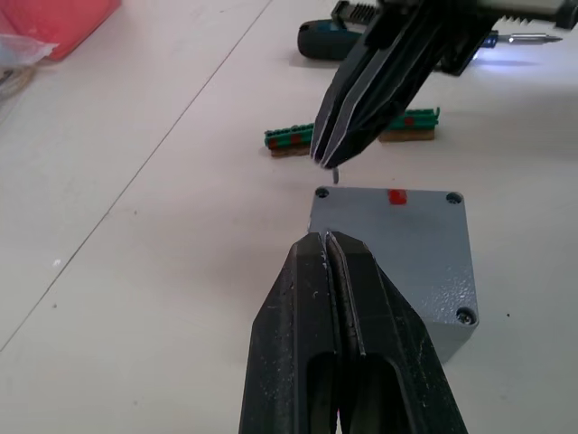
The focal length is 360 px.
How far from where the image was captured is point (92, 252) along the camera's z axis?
0.251m

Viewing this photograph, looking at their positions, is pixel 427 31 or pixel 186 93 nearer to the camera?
pixel 427 31

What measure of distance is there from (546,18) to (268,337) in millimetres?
145

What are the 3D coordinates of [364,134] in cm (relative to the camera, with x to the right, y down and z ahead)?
(3.1, -3.3, 14.6)

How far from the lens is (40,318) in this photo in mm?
224

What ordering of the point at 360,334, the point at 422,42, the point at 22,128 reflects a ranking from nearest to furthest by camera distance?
the point at 360,334, the point at 422,42, the point at 22,128

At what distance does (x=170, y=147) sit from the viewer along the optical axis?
0.309m

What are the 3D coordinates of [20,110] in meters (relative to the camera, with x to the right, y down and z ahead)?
(-0.286, -0.111, 0.374)

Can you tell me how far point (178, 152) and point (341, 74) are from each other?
0.188m

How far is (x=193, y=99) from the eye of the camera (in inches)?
13.72

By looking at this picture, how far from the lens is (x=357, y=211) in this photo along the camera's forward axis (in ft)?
0.567

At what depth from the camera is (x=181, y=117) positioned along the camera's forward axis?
33.3 centimetres

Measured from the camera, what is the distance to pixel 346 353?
0.062m

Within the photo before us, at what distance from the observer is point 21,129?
1.160ft

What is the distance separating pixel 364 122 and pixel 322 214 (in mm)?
51

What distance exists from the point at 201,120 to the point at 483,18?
0.802ft

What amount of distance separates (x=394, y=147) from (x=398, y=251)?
14.1 cm

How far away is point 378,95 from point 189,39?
0.359m

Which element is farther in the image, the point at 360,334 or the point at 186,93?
the point at 186,93

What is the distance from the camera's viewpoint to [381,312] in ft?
0.210

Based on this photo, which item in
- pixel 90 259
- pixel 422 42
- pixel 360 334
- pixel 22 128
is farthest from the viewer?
pixel 22 128

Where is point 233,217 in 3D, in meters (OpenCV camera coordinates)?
(-0.039, 0.001, 0.253)

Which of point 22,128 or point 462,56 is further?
point 22,128
